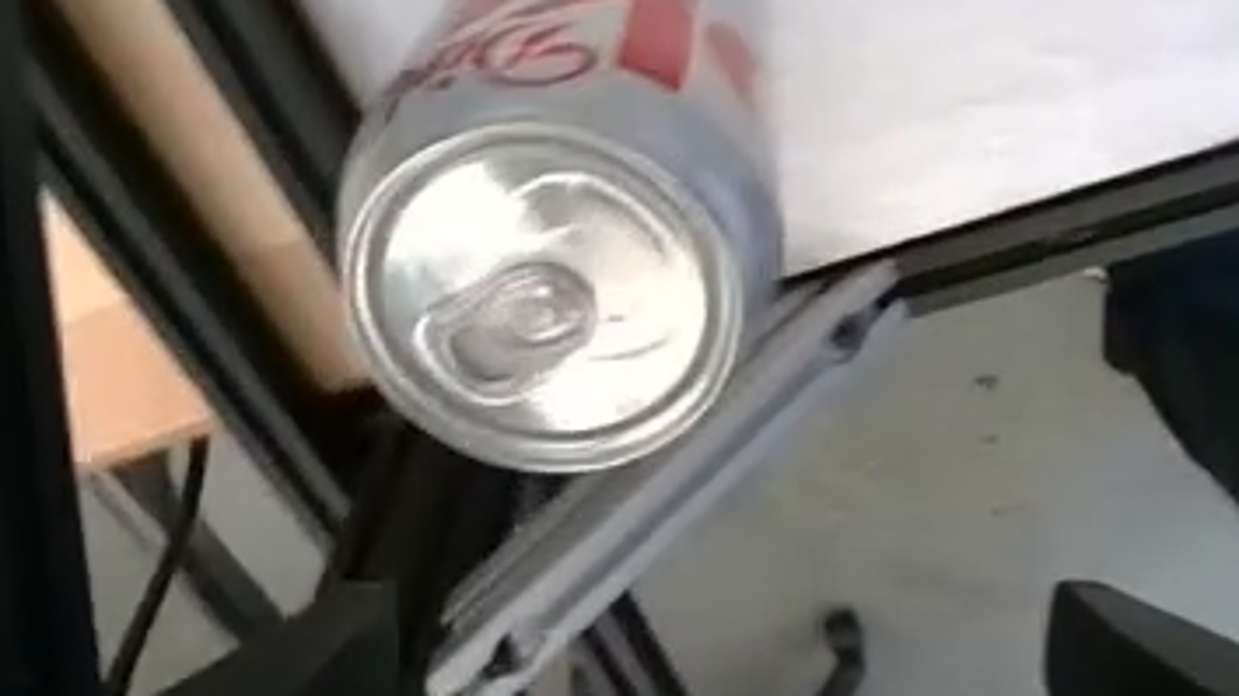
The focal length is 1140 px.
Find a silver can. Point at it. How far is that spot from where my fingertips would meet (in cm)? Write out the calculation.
Where the fingertips would meet: at (710, 629), depth ≈ 11.0 cm
Silver can: at (561, 222), depth ≈ 15.7 cm
Ahead = object depth − fingertip depth = 15.7 − 11.0 = 4.7 cm
Right of the fingertips ≈ -1.6 cm
Down from the fingertips ≈ -4.8 cm
Total distance = √(ahead² + right² + down²) = √(4.7² + (-1.6)² + (-4.8)²) = 6.9 cm
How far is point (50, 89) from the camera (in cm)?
25.7
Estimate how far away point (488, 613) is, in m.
0.270
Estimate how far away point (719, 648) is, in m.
1.647
